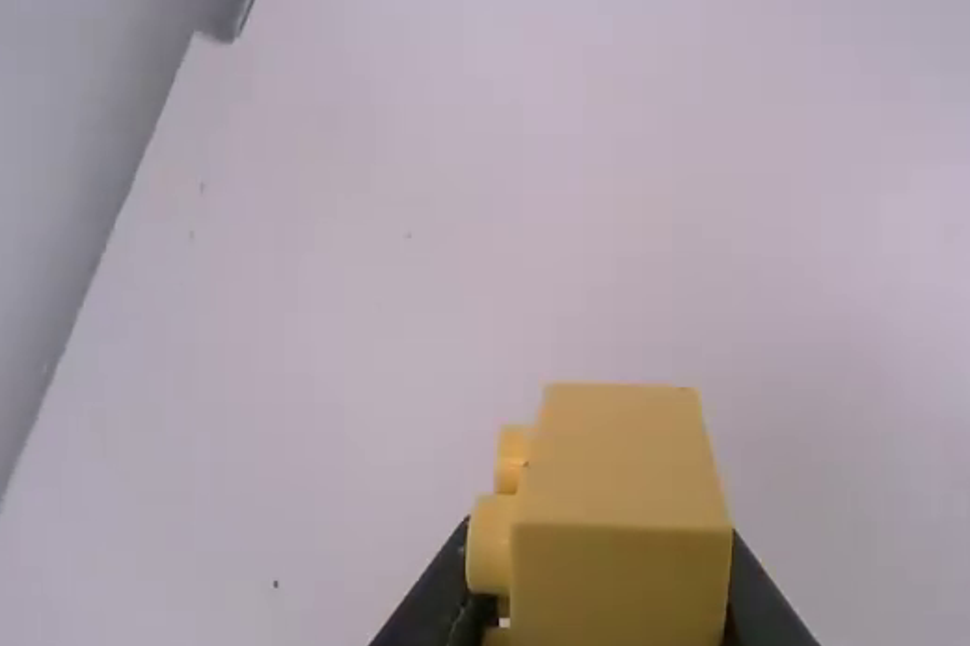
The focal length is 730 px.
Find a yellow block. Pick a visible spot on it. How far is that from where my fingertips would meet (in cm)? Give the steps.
Where the fingertips would meet: pixel (572, 553), depth ≈ 9.5 cm
Yellow block: pixel (600, 538), depth ≈ 6.7 cm
Ahead = object depth − fingertip depth = 6.7 − 9.5 = -2.8 cm
Right of the fingertips ≈ 0.2 cm
Down from the fingertips ≈ -1.2 cm
Straight-line distance = √(ahead² + right² + down²) = √((-2.8)² + 0.2² + (-1.2)²) = 3.1 cm
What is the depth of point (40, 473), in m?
0.37
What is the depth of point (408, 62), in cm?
30.5
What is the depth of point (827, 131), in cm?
23.8
